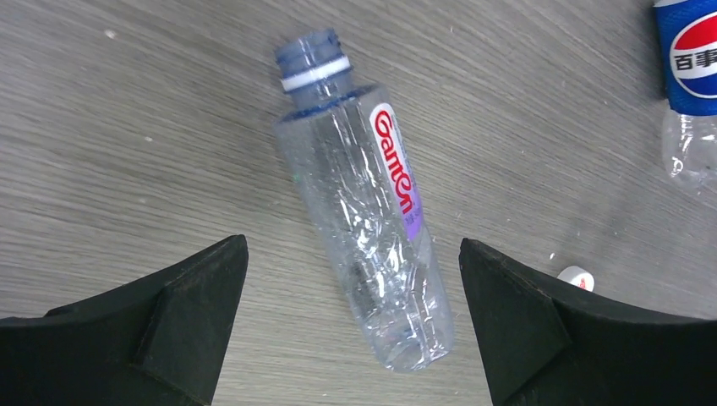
Prompt: Supposing the image were spun a quarter turn twice, would the white cap at (578, 274) lie to the right or left of the bottle at (339, 143)?
A. right
B. left
Response: B

Prompt: If you stuck a marker halfway between the bottle at (339, 143) and the white cap at (578, 274), which side of the marker would the white cap at (578, 274) be on, right or left?
A. left
B. right
Response: B

